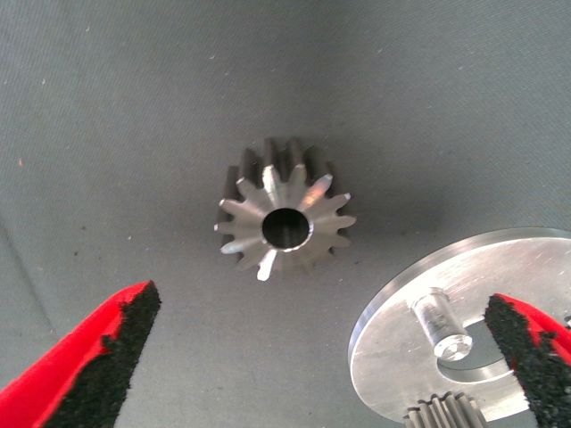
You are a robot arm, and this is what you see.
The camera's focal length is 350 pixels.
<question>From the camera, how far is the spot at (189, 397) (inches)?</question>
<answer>7.1 in</answer>
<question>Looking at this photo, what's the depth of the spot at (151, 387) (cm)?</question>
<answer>17.5 cm</answer>
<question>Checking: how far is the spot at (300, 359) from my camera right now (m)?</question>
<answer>0.172 m</answer>
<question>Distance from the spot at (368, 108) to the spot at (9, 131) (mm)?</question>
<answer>112 mm</answer>
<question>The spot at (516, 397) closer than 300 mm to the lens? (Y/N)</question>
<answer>Y</answer>
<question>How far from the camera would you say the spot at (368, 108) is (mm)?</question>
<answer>111 mm</answer>
